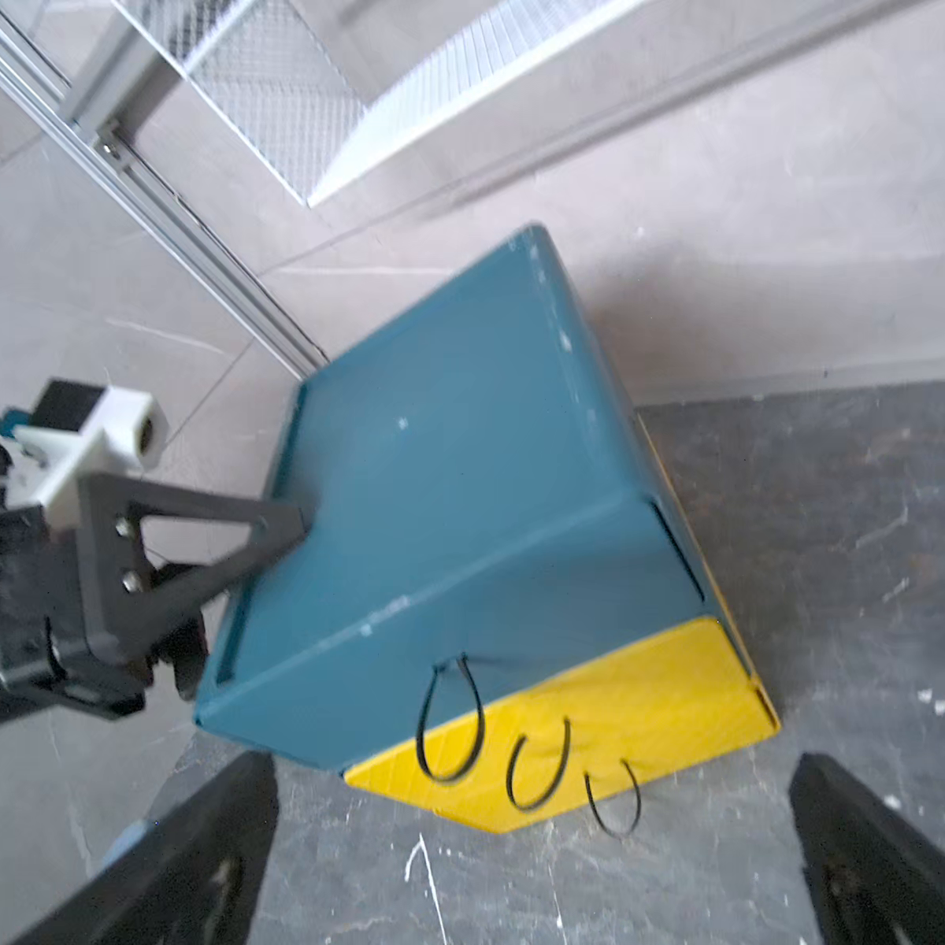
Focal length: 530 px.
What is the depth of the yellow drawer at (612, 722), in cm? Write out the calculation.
True size: about 17.9 cm
Edges: (403, 802), (747, 672)
Apparent size = sqrt((747 - 403)^2 + (802 - 672)^2) = 368 px
Distance from the camera = focal length * true size / apparent size = 530 * 17.9 / 368 = 25.8 cm
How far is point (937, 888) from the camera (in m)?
0.063
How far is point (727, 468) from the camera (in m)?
0.414
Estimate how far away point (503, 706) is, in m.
0.222
